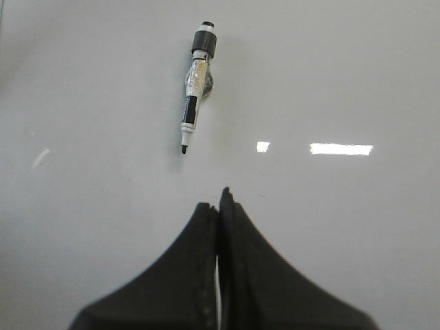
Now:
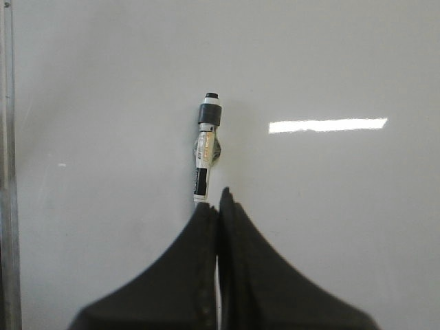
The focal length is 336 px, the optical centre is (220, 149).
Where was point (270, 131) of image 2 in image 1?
[265, 69]
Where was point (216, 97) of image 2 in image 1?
[212, 26]
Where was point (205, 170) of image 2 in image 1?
[195, 98]
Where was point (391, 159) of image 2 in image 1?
[385, 104]
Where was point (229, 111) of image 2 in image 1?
[224, 49]
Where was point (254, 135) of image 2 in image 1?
[248, 73]
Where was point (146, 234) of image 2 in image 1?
[128, 167]
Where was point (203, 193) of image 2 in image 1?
[192, 121]
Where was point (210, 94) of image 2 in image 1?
[205, 23]
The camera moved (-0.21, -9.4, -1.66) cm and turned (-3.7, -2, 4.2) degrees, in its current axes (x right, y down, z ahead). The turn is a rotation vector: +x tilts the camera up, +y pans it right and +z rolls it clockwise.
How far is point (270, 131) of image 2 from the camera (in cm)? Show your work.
Same point in image 1: (265, 69)
Lens distortion: small
With the camera's turn undone = (265, 69) rotated by (3.7, 2, -4.2) degrees = (271, 42)
Disparity in y = 42 − 131 = -89 px
Pixels from centre = 42 − 149 = -107 px
Depth = (focal length × move down − pixels from centre × move ahead) ÷ disparity = (336 × (-9.4) − (-107) × (-1.66)) ÷ (-89) = (-3158.4 − 177.62) ÷ (-89) = -3336.02 ÷ (-89) = 37.5 cm
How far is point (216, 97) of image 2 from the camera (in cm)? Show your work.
Same point in image 1: (212, 26)
Lens distortion: small
With the camera's turn undone = (212, 26) rotated by (3.7, 2, -4.2) degrees = (214, 1)
Disparity in y = 1 − 97 = -96 px
Pixels from centre = 1 − 149 = -148 px
Depth = (focal length × move down − pixels from centre × move ahead) ÷ disparity = (336 × (-9.4) − (-148) × (-1.66)) ÷ (-96) = (-3158.4 − 245.68) ÷ (-96) = -3404.08 ÷ (-96) = 35.5 cm
